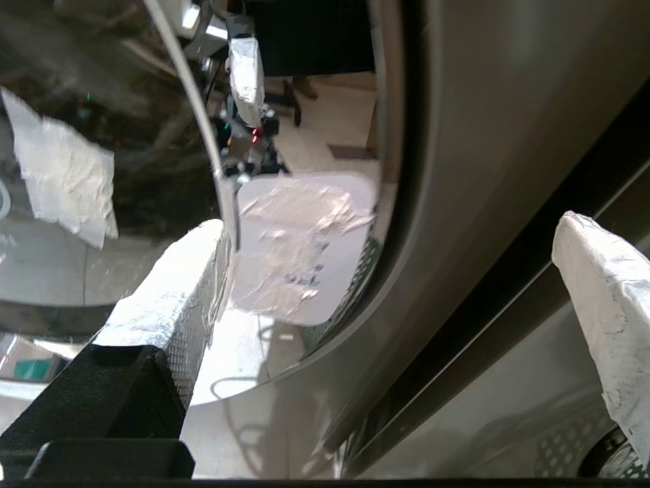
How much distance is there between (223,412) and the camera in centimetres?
42.4

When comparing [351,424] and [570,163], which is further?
[351,424]

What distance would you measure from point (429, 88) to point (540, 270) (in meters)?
0.12

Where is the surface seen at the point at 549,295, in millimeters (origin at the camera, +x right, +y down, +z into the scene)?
(115, 26, 217)

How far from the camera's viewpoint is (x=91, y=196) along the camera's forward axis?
234 mm

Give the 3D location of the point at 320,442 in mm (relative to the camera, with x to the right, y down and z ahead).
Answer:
(-4, 224, 497)

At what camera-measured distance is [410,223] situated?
0.22 meters

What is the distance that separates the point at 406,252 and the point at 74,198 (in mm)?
174

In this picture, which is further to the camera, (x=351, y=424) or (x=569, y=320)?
(x=351, y=424)

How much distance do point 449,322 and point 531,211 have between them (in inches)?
4.57

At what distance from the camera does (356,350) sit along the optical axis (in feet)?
1.08

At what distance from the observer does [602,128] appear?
0.18m

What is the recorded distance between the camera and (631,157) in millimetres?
163

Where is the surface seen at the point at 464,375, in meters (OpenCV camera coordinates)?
(0.097, 0.090, 0.296)

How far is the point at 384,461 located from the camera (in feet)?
1.45

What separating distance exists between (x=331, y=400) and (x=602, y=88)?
0.33 metres

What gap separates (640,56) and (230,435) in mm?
468

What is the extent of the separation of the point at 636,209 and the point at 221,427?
417 mm

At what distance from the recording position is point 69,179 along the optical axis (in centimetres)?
22.4

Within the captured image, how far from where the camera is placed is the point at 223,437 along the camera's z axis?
1.562ft
